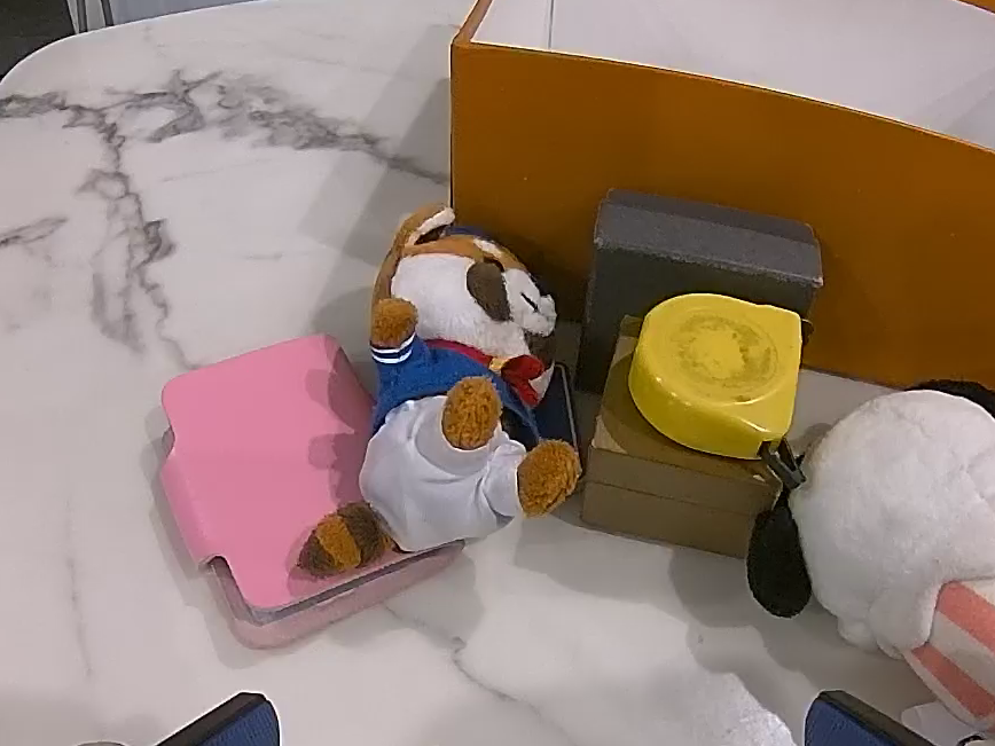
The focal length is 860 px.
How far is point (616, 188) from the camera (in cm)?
27.8
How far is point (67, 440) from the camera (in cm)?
29.2
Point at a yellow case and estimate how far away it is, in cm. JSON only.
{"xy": [715, 369], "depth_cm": 24.1}
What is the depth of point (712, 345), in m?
0.247
